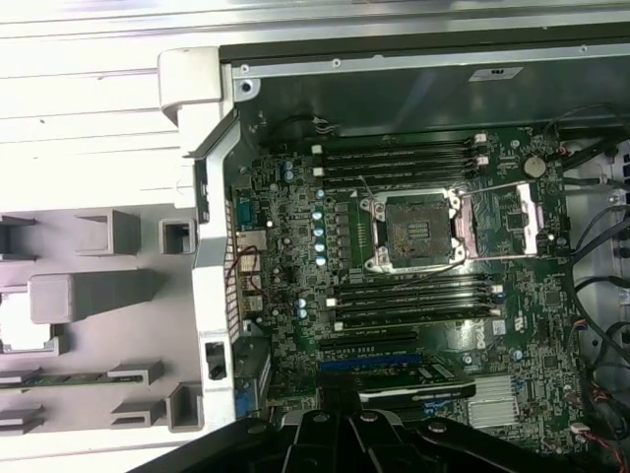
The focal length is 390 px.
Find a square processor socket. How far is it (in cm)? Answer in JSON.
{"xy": [411, 231], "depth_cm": 35.8}
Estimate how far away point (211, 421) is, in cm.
20.2
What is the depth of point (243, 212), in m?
0.349
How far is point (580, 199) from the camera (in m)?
0.378
